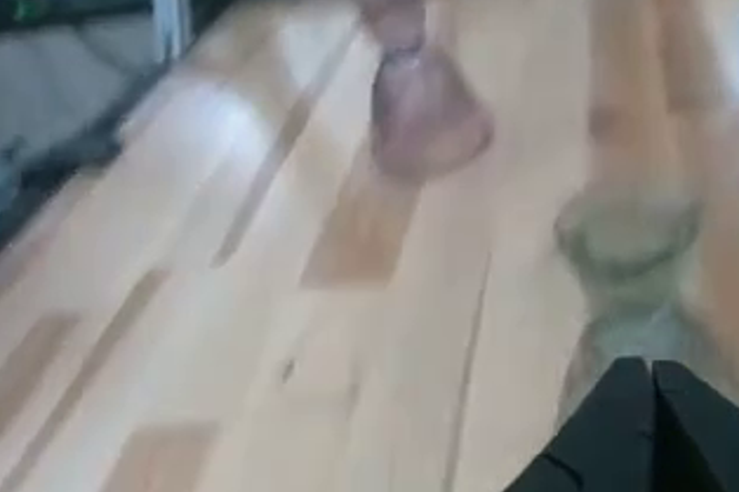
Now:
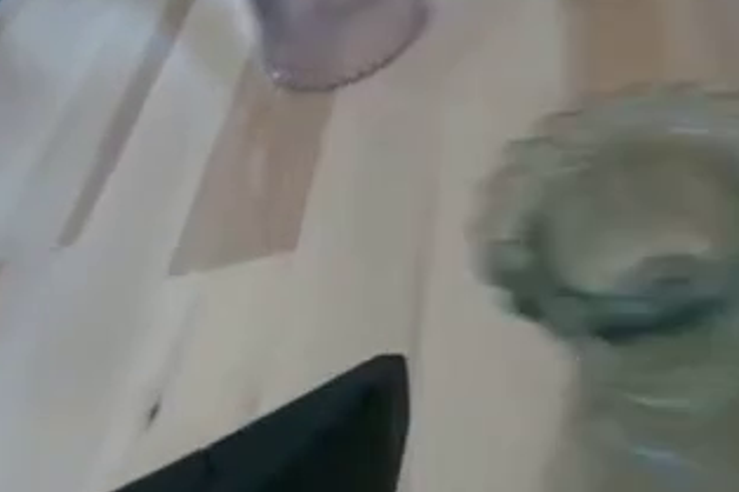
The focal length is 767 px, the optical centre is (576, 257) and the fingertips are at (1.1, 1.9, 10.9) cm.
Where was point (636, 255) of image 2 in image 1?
[625, 246]
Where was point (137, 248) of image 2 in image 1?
[274, 270]
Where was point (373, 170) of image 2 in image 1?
[446, 239]
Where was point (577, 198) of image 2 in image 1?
[600, 221]
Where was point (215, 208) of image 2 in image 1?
[332, 250]
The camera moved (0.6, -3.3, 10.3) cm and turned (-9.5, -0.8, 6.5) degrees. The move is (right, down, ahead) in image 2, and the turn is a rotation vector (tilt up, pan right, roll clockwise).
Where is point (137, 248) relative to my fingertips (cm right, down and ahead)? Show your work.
Match in image 1: (274, 270)
Lens distortion: small
Corrected for the turn = (274, 270) rotated by (9.5, 0.8, -6.5) degrees = (280, 176)
Shift in x = 280 - 137 = 143 px
Pixels from centre = 280 - 576 = -296 px
Depth = (focal length * move right - pixels from centre * move ahead) / shift = (767 * 0.6 - (-296) * 10.3) / 143 = (460.2 - (-3048.8)) / 143 = 3509 / 143 = 24.5 cm
Right of the camera = (x - centre x) * depth / focal length = (137 - 576) * 24.5 / 767 = -14.0 cm
Down from the camera = (y - centre y) * depth / focal length = (248 - 257) * 24.5 / 767 = -0.3 cm
Offset = (right, down, depth) - fingertips = (-14.0, -0.3, 24.5) - (1.1, 1.9, 10.9) = (-15.1, -2.2, 13.6) cm
Between the fingers? no
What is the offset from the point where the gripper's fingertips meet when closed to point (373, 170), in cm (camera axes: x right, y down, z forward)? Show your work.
Match in image 1: (446, 239)
Lens distortion: small
Corrected for the turn = (446, 239) rotated by (9.5, 0.8, -6.5) degrees = (446, 125)
Shift in x = 446 - 373 = 73 px
Pixels from centre = 446 - 576 = -130 px
Depth = (focal length * move right - pixels from centre * move ahead) / shift = (767 * 0.6 - (-130) * 10.3) / 73 = (460.2 - (-1339)) / 73 = 1799.2 / 73 = 24.6 cm
Right of the camera = (x - centre x) * depth / focal length = (373 - 576) * 24.6 / 767 = -6.5 cm
Down from the camera = (y - centre y) * depth / focal length = (170 - 257) * 24.6 / 767 = -2.8 cm
Offset = (right, down, depth) - fingertips = (-6.5, -2.8, 24.6) - (1.1, 1.9, 10.9) = (-7.6, -4.7, 13.7) cm
Between the fingers? no
